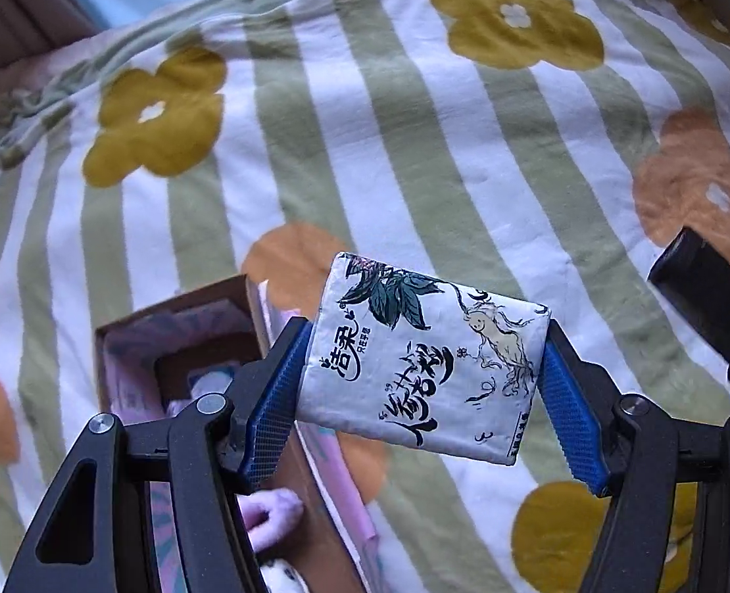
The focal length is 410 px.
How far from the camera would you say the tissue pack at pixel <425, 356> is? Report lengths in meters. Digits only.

0.101

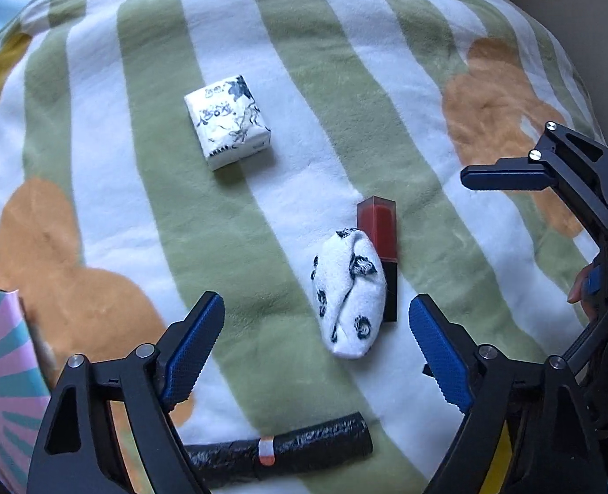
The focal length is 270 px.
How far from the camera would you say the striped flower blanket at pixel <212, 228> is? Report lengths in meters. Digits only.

0.171

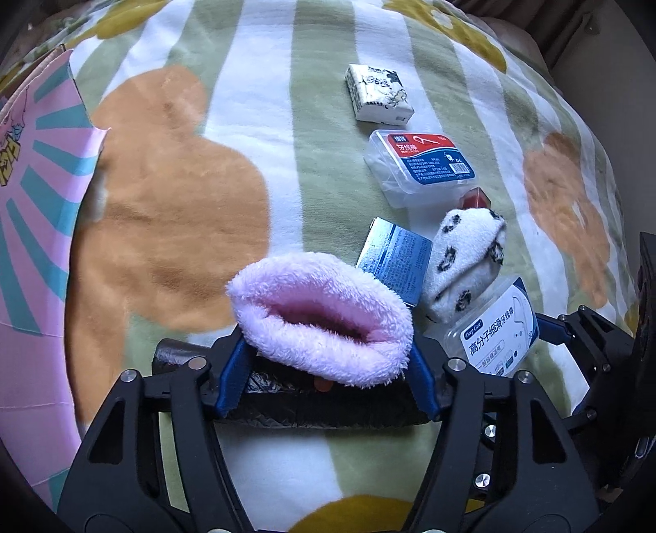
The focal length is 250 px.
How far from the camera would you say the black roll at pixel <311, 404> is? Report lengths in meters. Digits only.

0.098

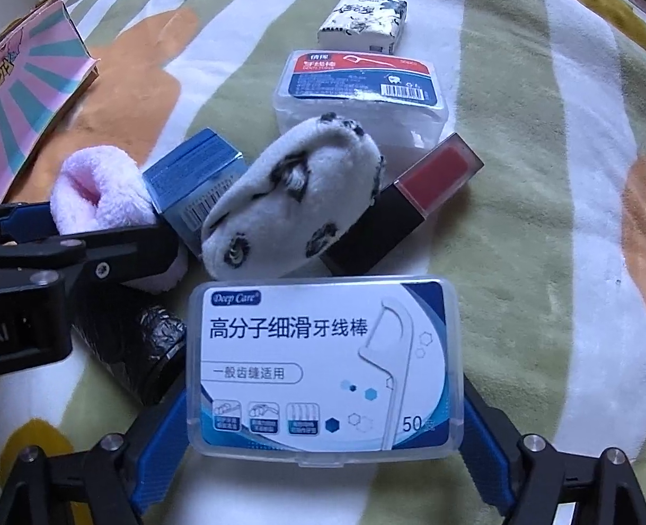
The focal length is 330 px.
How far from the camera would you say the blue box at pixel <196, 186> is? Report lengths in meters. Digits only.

0.114

